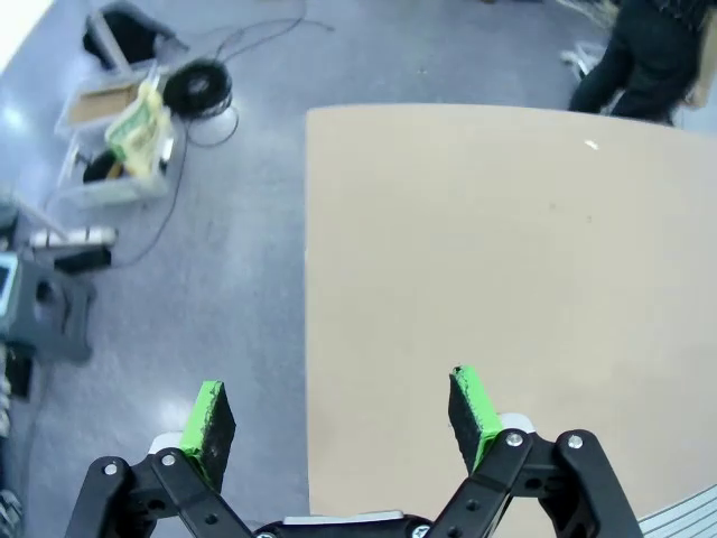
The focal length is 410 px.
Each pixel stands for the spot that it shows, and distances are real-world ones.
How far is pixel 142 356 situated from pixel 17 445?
0.845 metres

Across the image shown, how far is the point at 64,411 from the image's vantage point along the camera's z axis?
1.316m

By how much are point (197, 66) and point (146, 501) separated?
2012mm

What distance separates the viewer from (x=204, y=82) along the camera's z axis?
1679 mm

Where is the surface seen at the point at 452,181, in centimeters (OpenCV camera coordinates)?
(13.5, -12.7, 51.5)

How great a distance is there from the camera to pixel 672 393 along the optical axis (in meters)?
0.399

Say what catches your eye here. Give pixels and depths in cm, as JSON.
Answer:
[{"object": "tan table", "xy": [504, 258], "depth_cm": 47.4}]

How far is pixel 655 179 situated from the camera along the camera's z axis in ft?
1.671

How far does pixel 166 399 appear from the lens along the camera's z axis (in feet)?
4.330

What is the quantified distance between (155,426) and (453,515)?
4.919 feet

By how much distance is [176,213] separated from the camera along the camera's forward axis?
61.35 inches

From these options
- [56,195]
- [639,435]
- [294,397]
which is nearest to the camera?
[639,435]

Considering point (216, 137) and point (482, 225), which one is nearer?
point (482, 225)

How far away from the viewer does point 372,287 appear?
0.467 m

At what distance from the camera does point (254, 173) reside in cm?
159.7

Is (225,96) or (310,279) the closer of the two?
(310,279)

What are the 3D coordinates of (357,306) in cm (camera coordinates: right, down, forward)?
(1.0, 3.3, 45.9)

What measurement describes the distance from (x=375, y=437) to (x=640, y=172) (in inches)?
22.02
